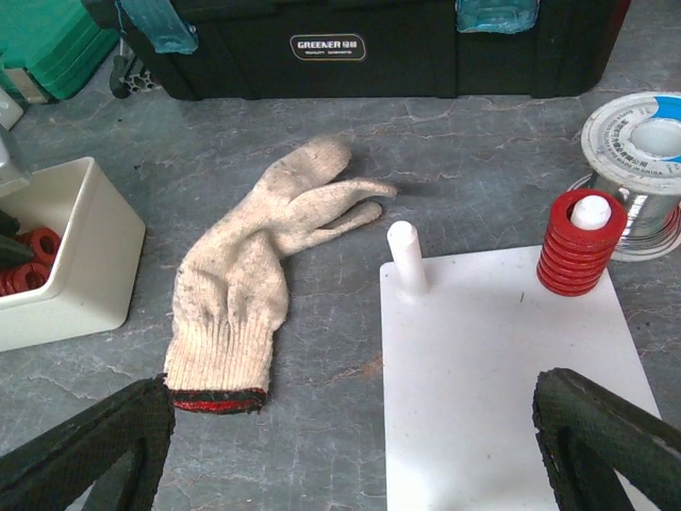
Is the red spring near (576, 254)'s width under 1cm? no
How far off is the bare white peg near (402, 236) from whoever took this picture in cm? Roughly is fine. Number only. 18
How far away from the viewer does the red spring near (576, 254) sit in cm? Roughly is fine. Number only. 18
